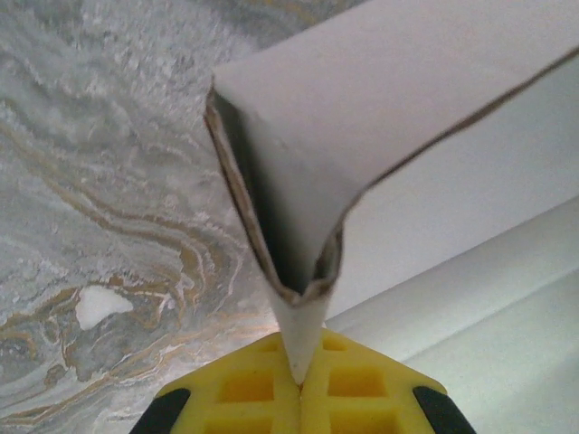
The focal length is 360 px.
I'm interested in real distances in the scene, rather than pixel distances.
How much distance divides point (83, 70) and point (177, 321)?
113 mm

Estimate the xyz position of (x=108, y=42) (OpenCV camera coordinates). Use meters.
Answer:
(-0.073, -0.069, 0.139)

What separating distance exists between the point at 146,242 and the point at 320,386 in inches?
4.58

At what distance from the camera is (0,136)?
0.426 ft

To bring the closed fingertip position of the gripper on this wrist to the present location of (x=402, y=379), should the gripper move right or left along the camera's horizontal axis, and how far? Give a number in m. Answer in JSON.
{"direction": "right", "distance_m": 0.019}

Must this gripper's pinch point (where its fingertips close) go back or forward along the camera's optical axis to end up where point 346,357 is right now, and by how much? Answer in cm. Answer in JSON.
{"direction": "back", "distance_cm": 1.9}

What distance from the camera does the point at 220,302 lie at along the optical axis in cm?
17.2

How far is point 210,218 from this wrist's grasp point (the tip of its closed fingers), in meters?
0.089

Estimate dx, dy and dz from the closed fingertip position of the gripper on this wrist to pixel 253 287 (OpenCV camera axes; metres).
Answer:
(-0.021, 0.000, 0.085)

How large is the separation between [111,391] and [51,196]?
0.090 m

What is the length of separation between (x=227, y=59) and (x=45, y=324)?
136 mm

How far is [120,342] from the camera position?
157mm

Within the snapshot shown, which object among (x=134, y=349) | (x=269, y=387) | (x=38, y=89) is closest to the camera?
(x=269, y=387)

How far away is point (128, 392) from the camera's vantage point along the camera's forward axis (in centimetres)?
16.1

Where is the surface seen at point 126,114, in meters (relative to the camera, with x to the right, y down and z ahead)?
(-0.069, -0.042, 0.145)

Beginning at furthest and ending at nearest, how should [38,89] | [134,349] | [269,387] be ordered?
[134,349]
[38,89]
[269,387]

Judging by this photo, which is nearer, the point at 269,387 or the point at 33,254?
the point at 269,387

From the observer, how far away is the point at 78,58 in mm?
136

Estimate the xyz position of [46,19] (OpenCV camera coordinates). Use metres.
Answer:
(-0.092, -0.073, 0.130)

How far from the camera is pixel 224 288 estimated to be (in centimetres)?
17.2

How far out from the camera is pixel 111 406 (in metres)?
0.159

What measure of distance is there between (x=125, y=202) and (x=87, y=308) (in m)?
0.048

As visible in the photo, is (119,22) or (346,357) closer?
(346,357)

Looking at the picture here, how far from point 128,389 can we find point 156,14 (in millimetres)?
163

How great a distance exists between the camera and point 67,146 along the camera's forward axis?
138mm

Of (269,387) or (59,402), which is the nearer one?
(269,387)

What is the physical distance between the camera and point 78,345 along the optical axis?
15.0 centimetres
